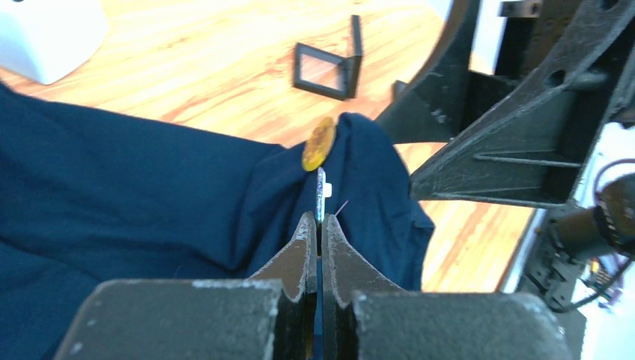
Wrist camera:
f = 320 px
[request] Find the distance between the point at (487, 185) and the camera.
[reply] Around 167 mm.
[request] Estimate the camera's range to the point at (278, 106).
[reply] It's about 365 mm away.
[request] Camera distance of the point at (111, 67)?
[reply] Close to 306 mm.
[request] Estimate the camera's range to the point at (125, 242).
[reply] I'd estimate 235 mm.
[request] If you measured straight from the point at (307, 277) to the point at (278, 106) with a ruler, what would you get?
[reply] Estimated: 309 mm.
